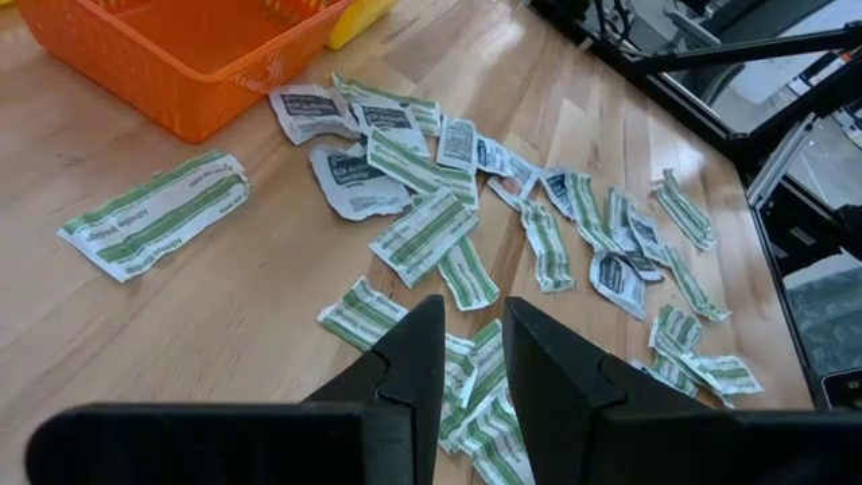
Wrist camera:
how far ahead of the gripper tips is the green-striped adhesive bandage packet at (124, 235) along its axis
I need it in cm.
8.5cm.
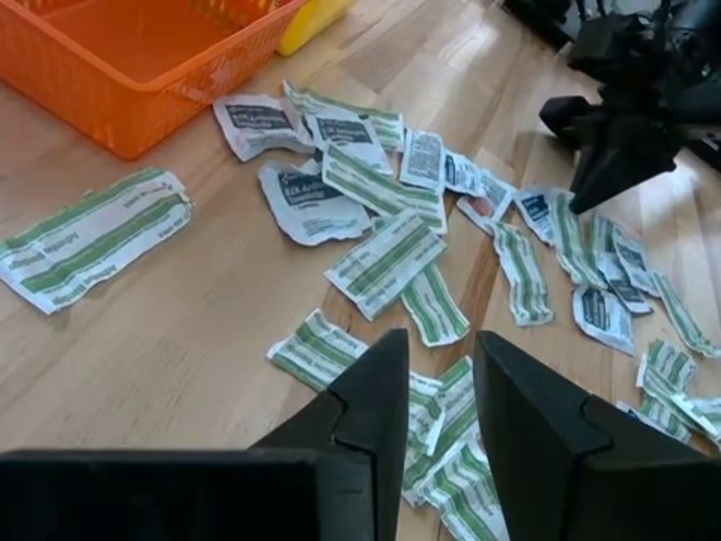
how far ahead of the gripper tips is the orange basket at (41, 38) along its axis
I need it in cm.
10.1cm.
